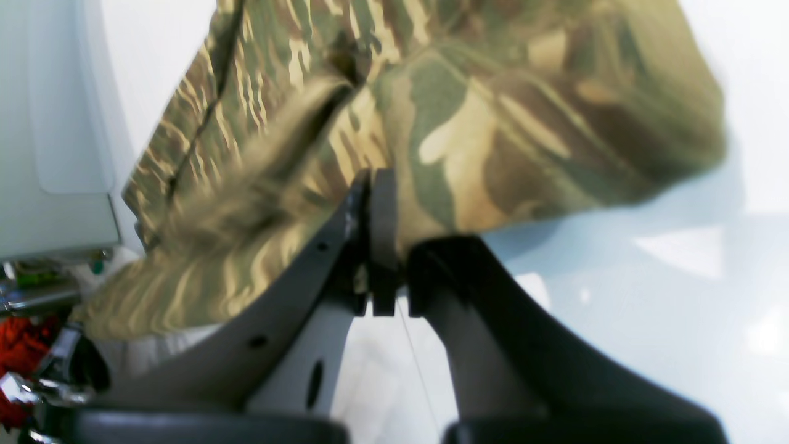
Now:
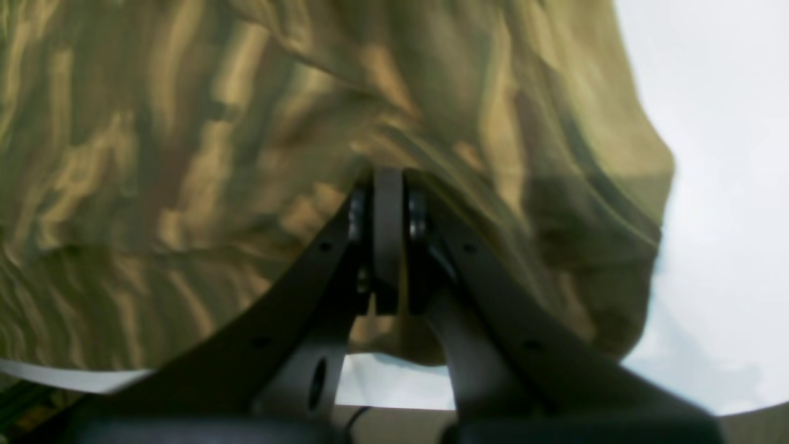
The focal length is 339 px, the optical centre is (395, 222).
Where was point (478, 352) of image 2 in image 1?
on the gripper
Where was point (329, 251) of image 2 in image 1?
on the gripper
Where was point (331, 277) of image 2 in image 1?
on the gripper
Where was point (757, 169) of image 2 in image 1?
out of view
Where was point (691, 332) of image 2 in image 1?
out of view
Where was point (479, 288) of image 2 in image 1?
on the gripper
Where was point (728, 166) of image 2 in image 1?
out of view
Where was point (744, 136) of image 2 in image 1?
out of view
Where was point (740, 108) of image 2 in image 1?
out of view
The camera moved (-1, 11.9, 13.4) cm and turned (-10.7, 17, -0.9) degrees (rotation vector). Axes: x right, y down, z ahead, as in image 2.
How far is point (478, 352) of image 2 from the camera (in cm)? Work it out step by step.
In image 1: it moves with the camera, so can't triangulate
Depth ≈ 6.5 cm
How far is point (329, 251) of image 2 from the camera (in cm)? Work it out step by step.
In image 1: it moves with the camera, so can't triangulate
Depth ≈ 8.2 cm
